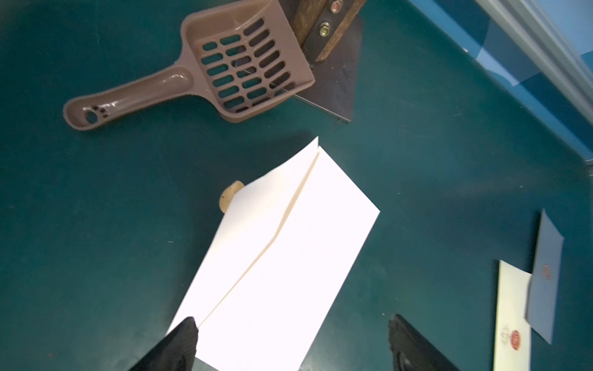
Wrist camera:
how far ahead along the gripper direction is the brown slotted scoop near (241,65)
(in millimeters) Roughly 181 millimeters.
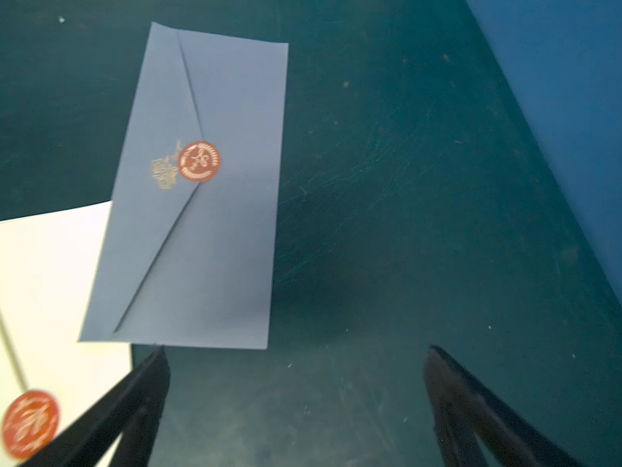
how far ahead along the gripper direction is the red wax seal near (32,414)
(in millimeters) Roughly 25 millimeters.
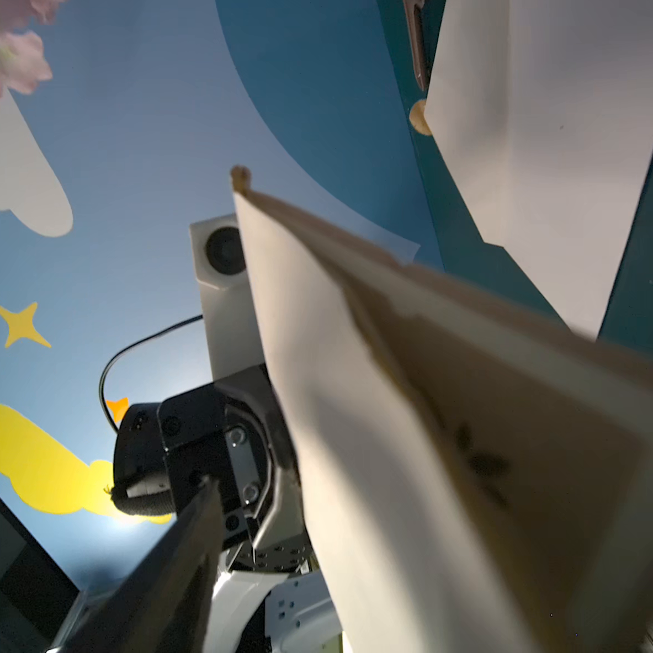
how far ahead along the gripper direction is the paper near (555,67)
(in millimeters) Roughly 148 millimeters.
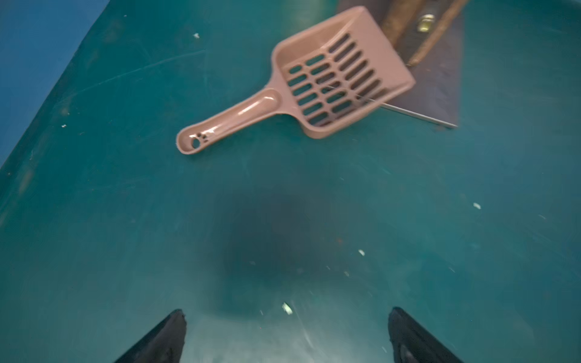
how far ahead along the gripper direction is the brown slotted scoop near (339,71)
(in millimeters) Roughly 165 millimeters.
